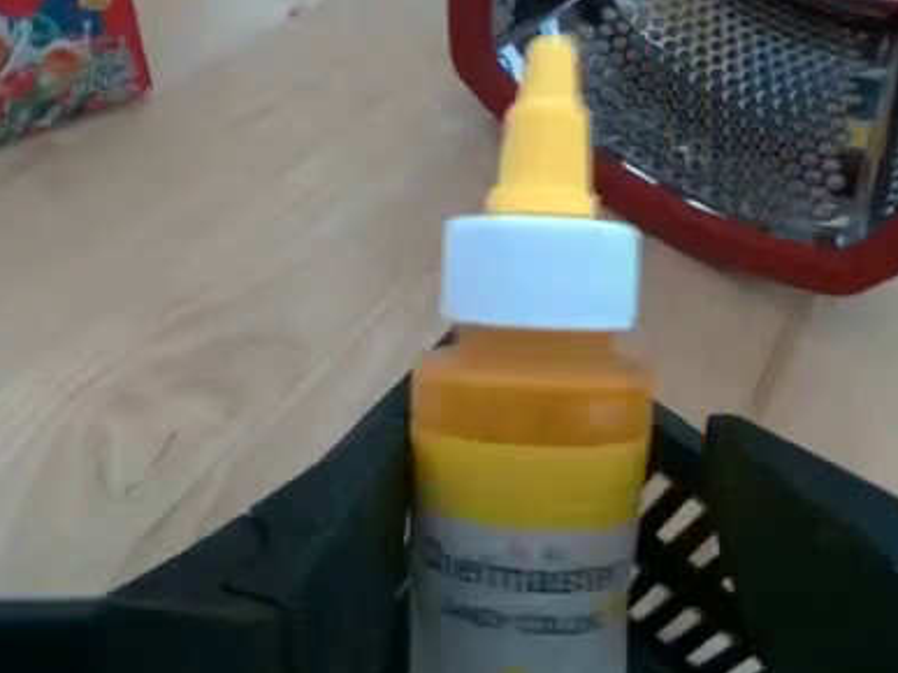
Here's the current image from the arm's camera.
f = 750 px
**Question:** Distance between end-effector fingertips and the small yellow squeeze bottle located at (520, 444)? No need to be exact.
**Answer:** Approx. 2 centimetres

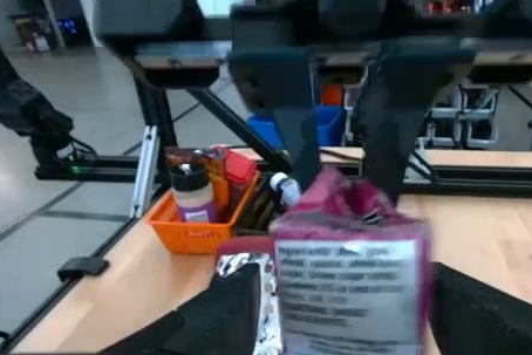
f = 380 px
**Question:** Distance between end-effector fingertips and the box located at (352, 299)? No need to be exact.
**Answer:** Approx. 1 centimetre

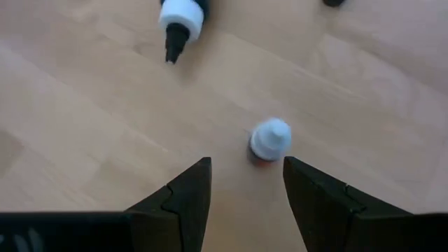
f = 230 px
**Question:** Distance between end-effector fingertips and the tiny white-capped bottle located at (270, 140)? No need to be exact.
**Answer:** Approx. 2 centimetres

